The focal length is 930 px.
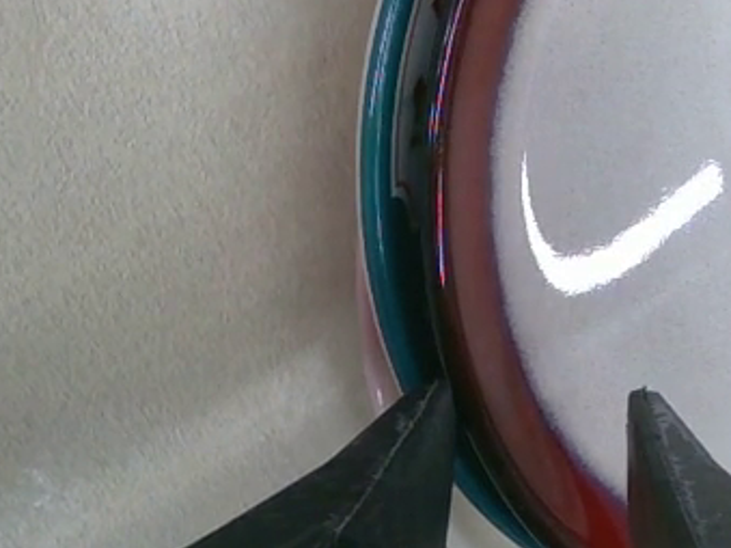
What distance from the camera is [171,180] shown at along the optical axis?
172mm

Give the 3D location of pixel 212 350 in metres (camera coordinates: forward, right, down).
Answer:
(0.182, -0.027, 0.014)

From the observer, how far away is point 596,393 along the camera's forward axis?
6.60 inches

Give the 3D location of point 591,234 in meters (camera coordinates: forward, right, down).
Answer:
(0.163, 0.041, -0.007)

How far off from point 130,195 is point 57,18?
0.030 meters

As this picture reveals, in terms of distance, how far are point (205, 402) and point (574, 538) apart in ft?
0.238

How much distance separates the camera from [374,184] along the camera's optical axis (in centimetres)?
15.0

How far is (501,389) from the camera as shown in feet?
0.486

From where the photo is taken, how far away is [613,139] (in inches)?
6.31

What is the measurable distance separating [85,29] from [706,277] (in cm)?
11.8

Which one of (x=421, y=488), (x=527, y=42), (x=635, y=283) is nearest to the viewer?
(x=421, y=488)

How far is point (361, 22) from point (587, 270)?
6.2 cm

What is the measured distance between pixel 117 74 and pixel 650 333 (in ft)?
0.340

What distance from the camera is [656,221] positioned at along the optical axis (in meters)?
0.168

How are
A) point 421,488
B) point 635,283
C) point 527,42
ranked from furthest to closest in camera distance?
point 635,283
point 527,42
point 421,488

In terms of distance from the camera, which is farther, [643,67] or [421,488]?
[643,67]

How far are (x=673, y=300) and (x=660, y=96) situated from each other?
4.0 centimetres

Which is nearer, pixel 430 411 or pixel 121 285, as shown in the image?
pixel 430 411

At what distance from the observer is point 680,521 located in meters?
0.086

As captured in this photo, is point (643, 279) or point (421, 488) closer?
point (421, 488)

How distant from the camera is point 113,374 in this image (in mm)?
178

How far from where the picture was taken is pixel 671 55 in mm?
160

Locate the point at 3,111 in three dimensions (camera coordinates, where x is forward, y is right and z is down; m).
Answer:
(0.162, -0.055, -0.026)
